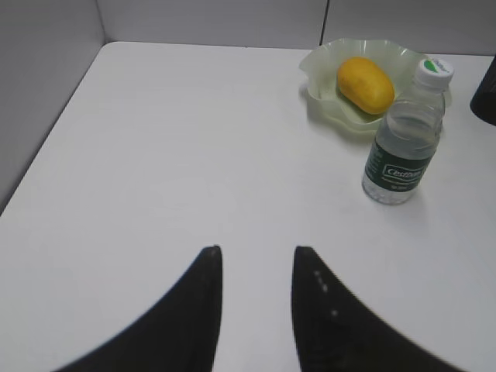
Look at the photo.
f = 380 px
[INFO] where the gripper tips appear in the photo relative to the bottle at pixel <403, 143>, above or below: below
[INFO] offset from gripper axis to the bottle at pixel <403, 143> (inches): 6.0 right, then 1.4 down
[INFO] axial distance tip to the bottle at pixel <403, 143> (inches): 10.7
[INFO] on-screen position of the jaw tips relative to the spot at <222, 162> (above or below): below
